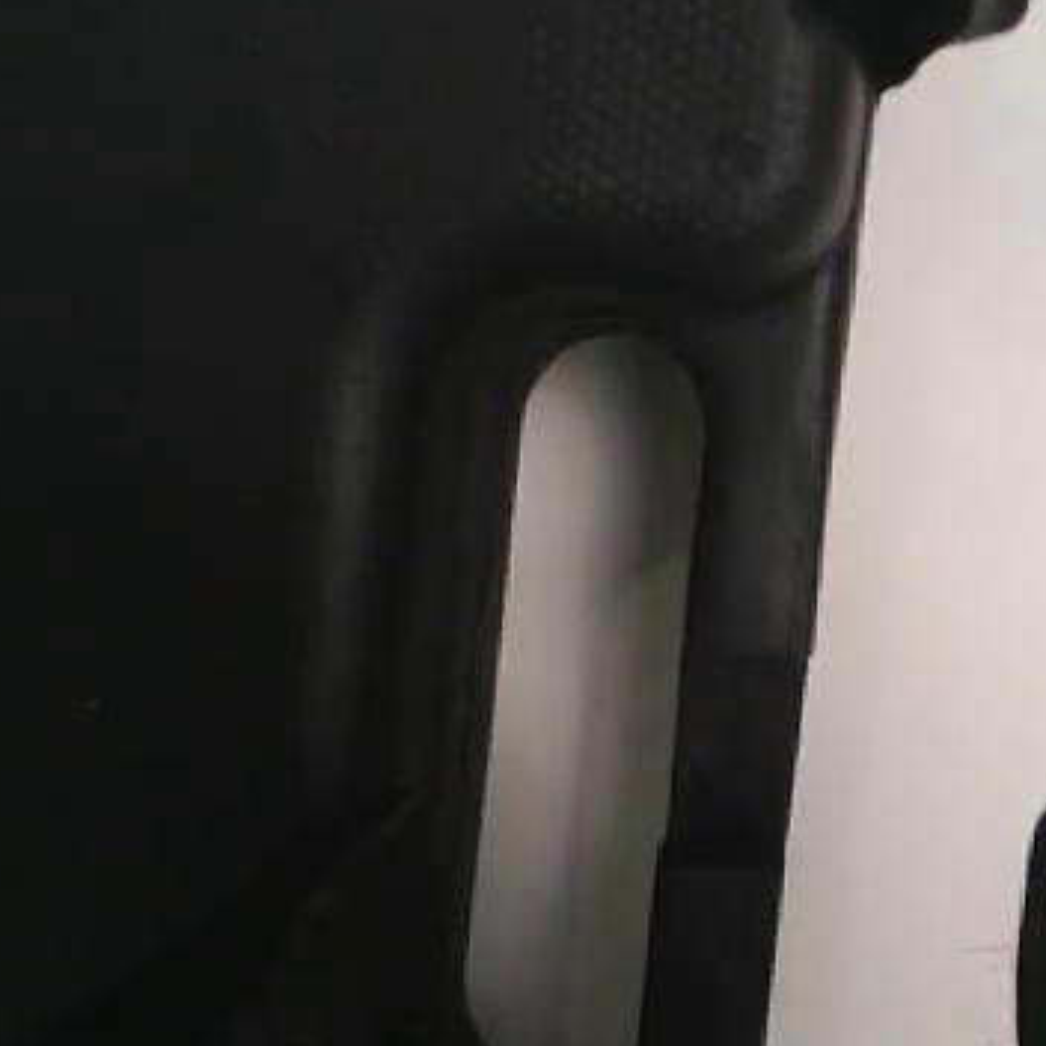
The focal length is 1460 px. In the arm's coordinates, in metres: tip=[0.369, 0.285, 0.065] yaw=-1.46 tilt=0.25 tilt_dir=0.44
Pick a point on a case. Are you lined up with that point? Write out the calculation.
Case: at (123, 361)
Going straight down, the gripper lands at: (747, 837)
Offset right in the image ≈ -0.060 m
Offset up in the image ≈ 0.049 m
Image right, in the arm's axes = (cos(yaw), sin(yaw)) = (cos(-1.46), sin(-1.46)) = (0.111, -0.994)
Image up, in the arm's axes = (-sin(yaw), cos(yaw)) = (0.994, 0.111)
Move = offset right · image right + offset up · image up = -0.060 · (0.111, -0.994) + 0.049 · (0.994, 0.111) = (0.042, 0.065) m
New position = tip + move = (0.369, 0.285) + (0.042, 0.065) = (0.411, 0.350) m
Distance to move = √(0.042² + 0.065²) = 0.077 m
Lined up (within 0.02 m)? 0.077 ≥ 0.02, so no
